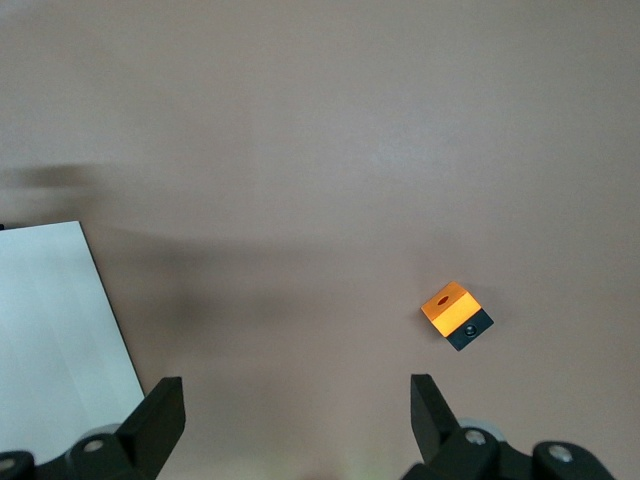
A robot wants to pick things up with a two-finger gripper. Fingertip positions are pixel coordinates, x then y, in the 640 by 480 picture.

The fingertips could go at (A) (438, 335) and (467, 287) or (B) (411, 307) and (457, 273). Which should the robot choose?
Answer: A

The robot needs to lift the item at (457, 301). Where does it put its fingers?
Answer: [[435, 334], [479, 297]]

